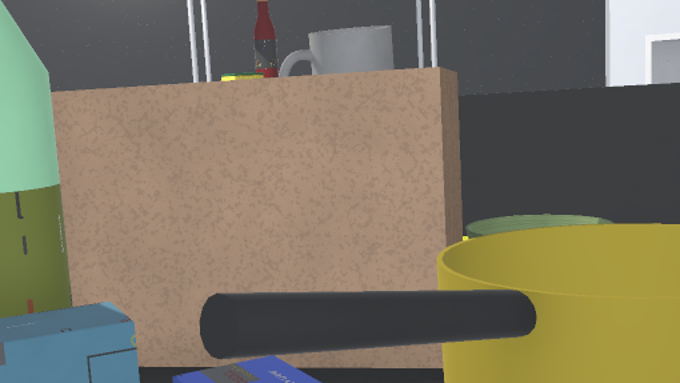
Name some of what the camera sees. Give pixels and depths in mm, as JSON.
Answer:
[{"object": "pot", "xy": [608, 374], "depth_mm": 382}]

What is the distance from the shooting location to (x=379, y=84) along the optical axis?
62.6 cm

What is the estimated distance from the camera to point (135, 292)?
2.219 feet

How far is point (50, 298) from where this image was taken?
1.923 ft

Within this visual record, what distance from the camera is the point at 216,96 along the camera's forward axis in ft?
2.120

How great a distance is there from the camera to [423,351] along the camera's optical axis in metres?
0.644

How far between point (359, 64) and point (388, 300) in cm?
53.3

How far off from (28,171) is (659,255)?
411mm

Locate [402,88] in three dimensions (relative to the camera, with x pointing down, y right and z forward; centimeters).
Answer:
(-7.3, 4.4, 62.3)

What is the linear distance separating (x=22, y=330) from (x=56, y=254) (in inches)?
3.07

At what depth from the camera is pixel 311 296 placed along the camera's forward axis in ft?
1.013

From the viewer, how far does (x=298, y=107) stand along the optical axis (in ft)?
2.090

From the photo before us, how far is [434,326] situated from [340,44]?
0.528 m

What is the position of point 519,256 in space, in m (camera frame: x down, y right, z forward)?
(0.042, 0.114, 0.559)

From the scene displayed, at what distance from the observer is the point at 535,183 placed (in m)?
1.217
